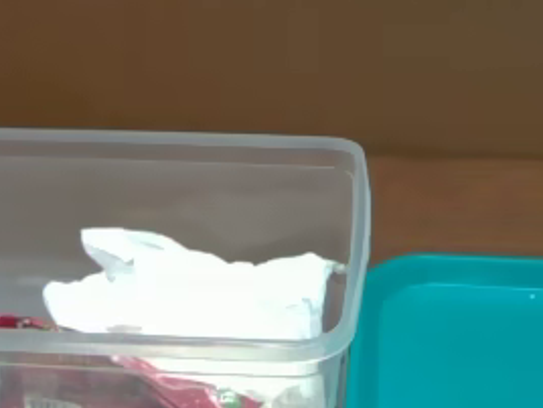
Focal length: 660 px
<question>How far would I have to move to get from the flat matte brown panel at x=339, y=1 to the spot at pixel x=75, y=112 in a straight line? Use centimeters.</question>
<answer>Roughly 28.8 centimeters.</answer>
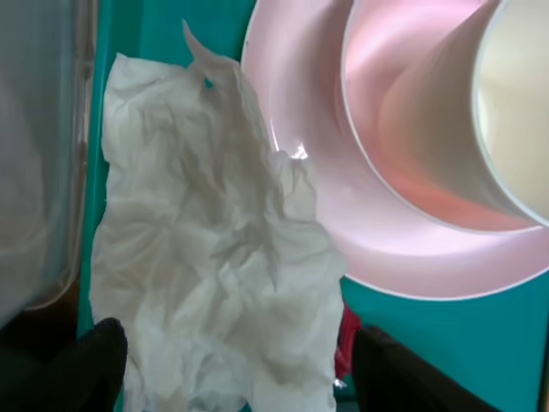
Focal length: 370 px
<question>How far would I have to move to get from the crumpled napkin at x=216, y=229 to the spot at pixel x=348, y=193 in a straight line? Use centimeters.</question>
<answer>Roughly 7.5 centimeters.</answer>
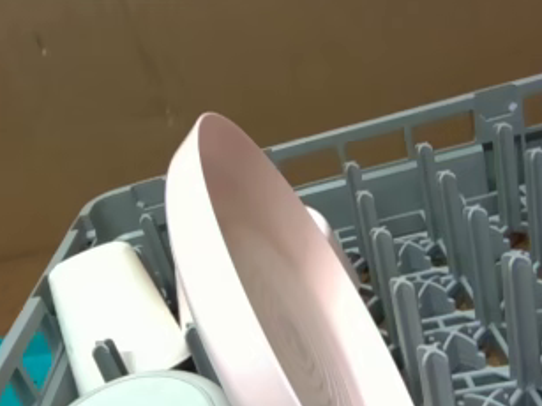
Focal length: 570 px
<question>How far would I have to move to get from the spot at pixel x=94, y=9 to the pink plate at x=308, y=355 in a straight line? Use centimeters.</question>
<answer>Roughly 44.2 centimeters.</answer>
